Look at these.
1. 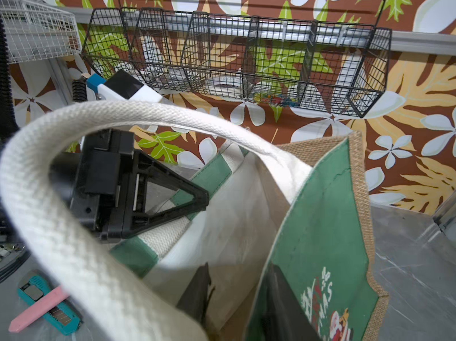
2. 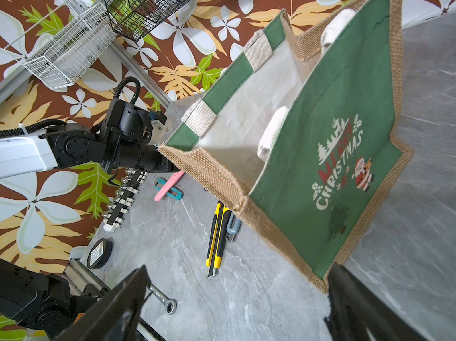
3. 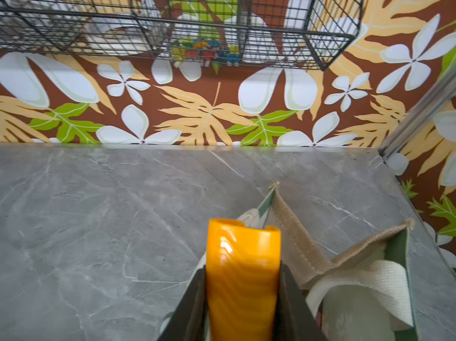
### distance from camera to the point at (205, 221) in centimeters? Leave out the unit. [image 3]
41.4

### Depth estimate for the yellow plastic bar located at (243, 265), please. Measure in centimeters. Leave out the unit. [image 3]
8.1

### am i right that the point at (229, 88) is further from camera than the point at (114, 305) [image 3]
Yes.

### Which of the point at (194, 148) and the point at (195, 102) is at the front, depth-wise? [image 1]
point at (195, 102)

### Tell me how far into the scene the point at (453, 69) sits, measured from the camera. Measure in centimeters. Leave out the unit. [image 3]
39.7

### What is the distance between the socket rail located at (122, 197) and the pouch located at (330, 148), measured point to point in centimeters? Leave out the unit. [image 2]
70.1

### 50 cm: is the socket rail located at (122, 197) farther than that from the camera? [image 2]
Yes.

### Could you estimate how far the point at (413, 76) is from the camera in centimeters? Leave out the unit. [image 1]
40.4

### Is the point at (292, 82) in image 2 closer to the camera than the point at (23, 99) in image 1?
Yes.

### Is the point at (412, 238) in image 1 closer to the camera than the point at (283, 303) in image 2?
No.

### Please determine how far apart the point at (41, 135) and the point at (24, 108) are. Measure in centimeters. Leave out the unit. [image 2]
45.3

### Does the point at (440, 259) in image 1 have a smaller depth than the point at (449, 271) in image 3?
No.

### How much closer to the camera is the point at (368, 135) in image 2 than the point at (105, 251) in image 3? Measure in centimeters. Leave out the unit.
11.8

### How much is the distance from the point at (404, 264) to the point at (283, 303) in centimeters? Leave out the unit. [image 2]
16.9

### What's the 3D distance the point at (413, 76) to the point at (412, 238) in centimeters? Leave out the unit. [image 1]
36.5

